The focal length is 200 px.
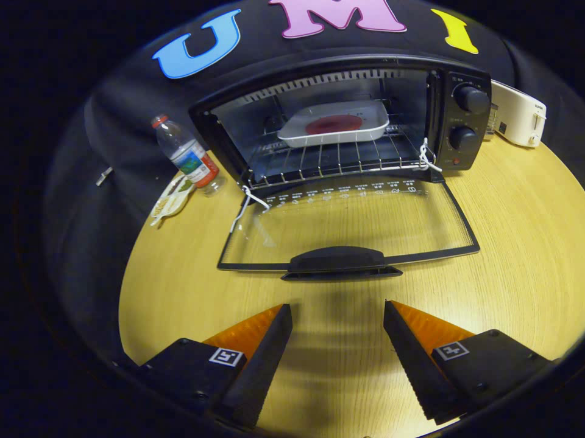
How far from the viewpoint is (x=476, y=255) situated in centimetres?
13.5

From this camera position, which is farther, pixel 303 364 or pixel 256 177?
pixel 256 177

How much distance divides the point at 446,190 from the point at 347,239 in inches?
6.03

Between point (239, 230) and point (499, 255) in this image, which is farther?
point (239, 230)

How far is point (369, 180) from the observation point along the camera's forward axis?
9.70 inches

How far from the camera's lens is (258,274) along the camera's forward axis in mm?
227

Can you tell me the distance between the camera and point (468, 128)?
0.418ft

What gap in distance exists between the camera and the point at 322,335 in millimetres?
157

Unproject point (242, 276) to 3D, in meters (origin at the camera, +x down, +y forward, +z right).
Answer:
(0.081, 0.233, -0.066)

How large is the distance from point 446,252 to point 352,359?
0.153 m

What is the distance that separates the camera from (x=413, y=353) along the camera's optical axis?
6.1cm

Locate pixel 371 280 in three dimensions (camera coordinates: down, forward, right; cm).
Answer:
(7.1, 17.4, 7.6)

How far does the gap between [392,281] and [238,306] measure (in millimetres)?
178

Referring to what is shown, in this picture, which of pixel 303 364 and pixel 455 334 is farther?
pixel 303 364

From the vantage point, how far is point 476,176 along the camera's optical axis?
0.608 ft

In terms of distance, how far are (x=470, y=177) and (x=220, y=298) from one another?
39.9 centimetres

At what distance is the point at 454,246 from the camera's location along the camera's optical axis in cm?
15.1

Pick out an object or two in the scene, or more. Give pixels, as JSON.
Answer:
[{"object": "table", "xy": [526, 243]}, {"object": "tray", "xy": [336, 123]}, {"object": "bottle", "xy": [187, 157]}, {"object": "white appliance", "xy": [520, 114]}]
